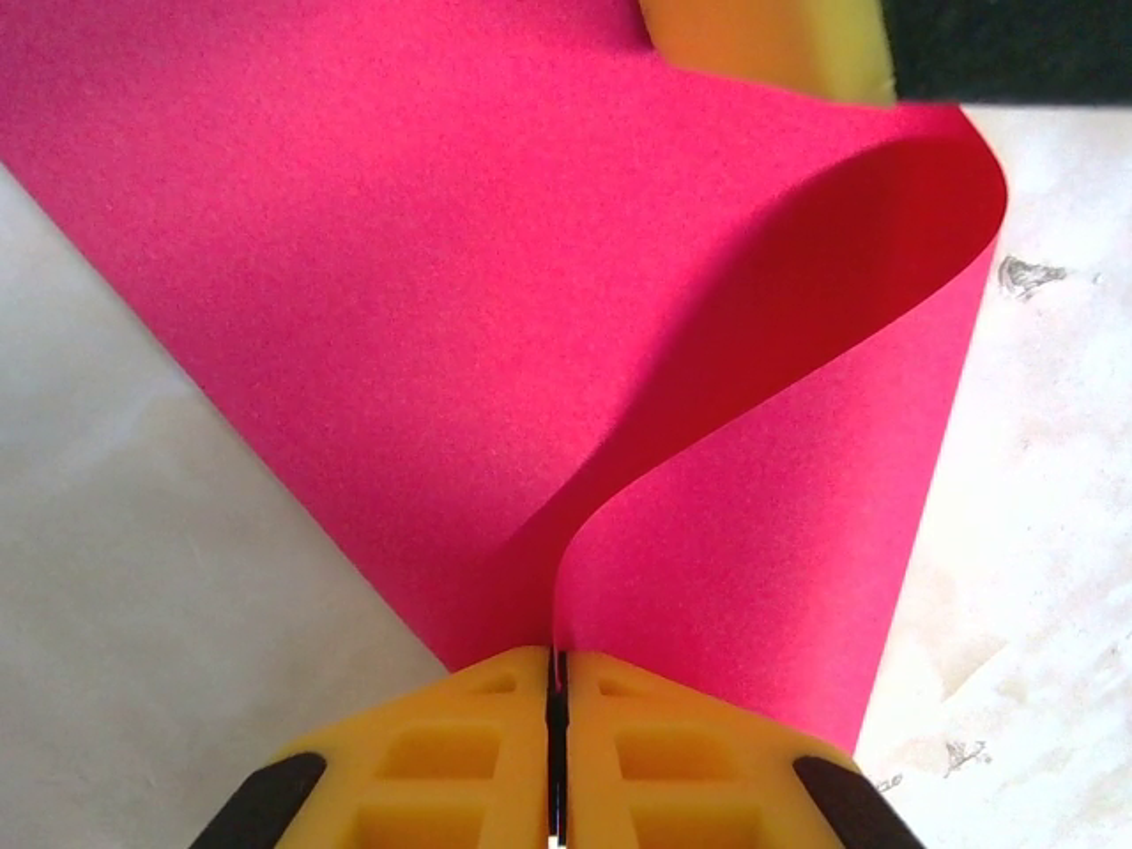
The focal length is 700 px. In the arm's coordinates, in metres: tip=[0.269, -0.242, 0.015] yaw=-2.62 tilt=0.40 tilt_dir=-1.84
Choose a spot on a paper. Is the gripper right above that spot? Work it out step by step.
Paper: pixel (481, 260)
Going straight down, the gripper lands at: (554, 674)
Error right in the picture ~ -0.009 m
Error up in the picture ~ 0.056 m
Picture right, in the arm's axes = (cos(yaw), sin(yaw)) = (cos(-2.62), sin(-2.62)) = (-0.867, -0.498)
Picture up, in the arm's axes = (-sin(yaw), cos(yaw)) = (0.498, -0.867)
Move = error right * picture right + error up * picture up = -0.009 * (-0.867, -0.498) + 0.056 * (0.498, -0.867) = (0.036, -0.044) m
New position = tip + move = (0.269, -0.242) + (0.036, -0.044) = (0.305, -0.286) m
Length of the move = sqrt(0.036**2 + (-0.044)**2) = 0.057 m
Lined up (within 0.02 m)? 0.057 >= 0.02, so no
